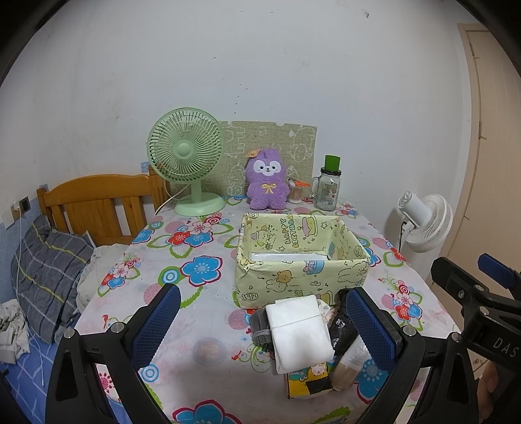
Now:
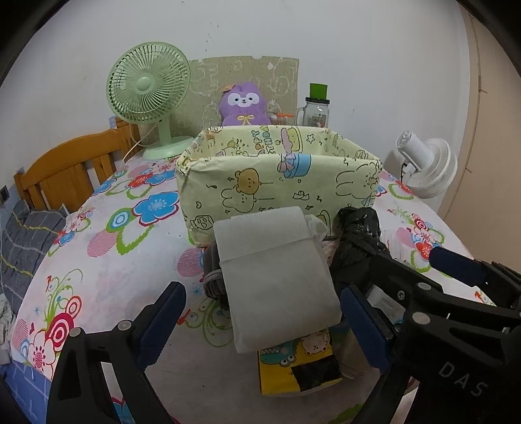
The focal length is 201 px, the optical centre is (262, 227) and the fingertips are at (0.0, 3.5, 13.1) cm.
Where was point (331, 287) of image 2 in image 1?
[329, 341]
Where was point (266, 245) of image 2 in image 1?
[296, 319]
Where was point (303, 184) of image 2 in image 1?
[317, 277]
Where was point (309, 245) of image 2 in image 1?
[319, 318]
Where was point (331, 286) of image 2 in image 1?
[329, 340]
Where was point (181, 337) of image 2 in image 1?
[236, 367]
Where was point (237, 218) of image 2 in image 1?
[280, 303]
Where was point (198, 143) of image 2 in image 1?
[243, 233]
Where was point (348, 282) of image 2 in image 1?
[339, 337]
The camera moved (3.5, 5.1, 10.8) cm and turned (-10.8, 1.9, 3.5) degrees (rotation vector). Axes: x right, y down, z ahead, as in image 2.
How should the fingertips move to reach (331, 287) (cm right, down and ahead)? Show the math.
In image 1: (329, 341)
Lens distortion: too large to triangulate
Estimated depth ≈ 12.0 cm
Right of the camera ≈ 4.5 cm
Down from the camera ≈ 3.8 cm
From the fingertips = (right, down, depth) - fingertips = (4.5, 3.8, 12.0) - (0.0, 3.5, 13.1) = (4.5, 0.3, -1.1) cm
Between the fingers? maybe
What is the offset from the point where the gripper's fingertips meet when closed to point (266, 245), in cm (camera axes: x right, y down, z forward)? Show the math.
In image 1: (296, 319)
Lens distortion: too large to triangulate
Estimated depth ≈ 12.8 cm
Right of the camera = (x - centre x) × depth / focal length = (266 - 262) × 12.8 / 201 = 0.3 cm
Down from the camera = (y - centre y) × depth / focal length = (245 - 227) × 12.8 / 201 = 1.1 cm
From the fingertips = (right, down, depth) - fingertips = (0.3, 1.1, 12.8) - (0.0, 3.5, 13.1) = (0.3, -2.4, -0.3) cm
Between the fingers? no
